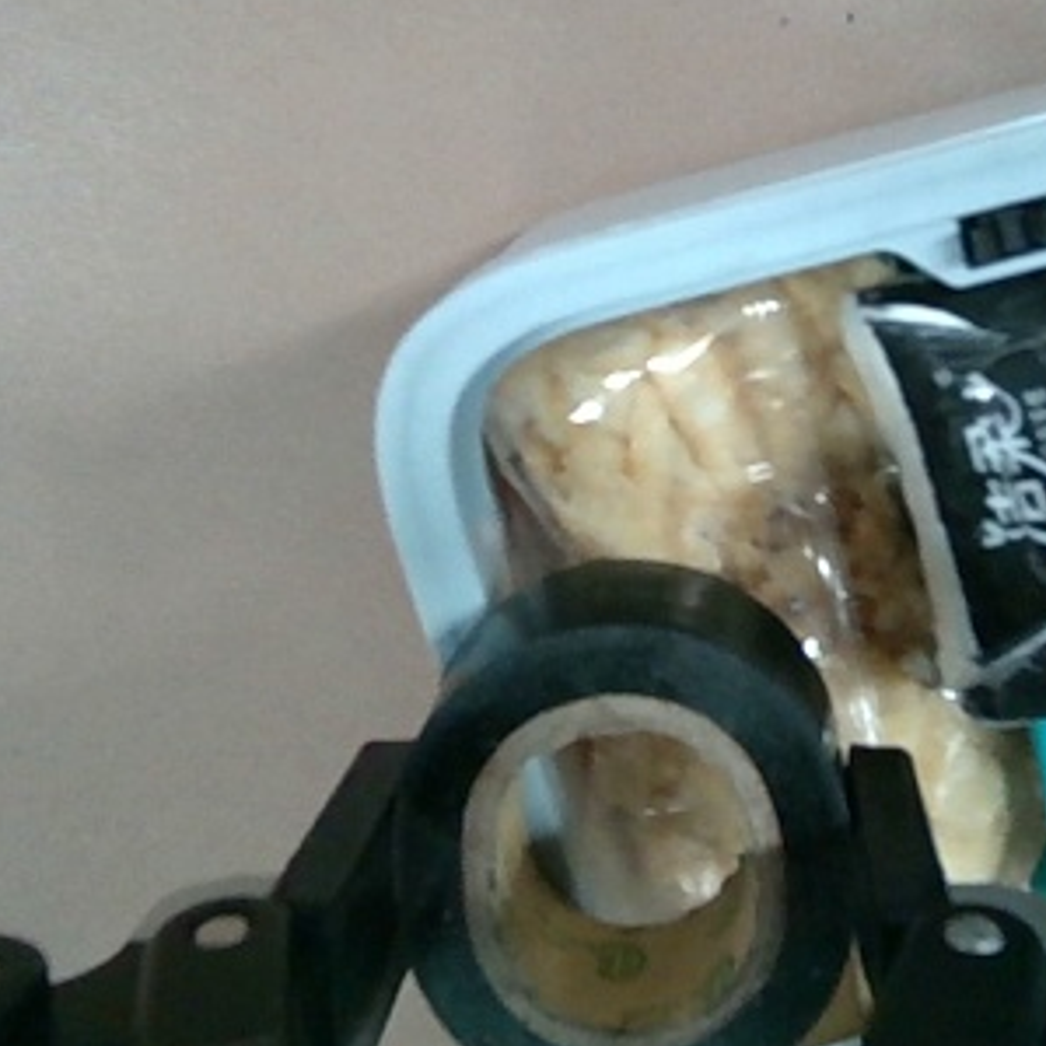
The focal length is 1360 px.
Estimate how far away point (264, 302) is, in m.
0.26
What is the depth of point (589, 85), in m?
0.26
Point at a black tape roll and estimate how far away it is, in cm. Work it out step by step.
Location: (592, 1012)
Edge pixels: (397, 834), (844, 834)
Size in pixels = 844 − 397 = 447 px
Physical size ≈ 4.6 cm
Distance = focal length × physical size ÷ size in pixels = 1360 × 4.6 ÷ 447 = 14.0 cm
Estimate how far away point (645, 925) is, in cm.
15.8
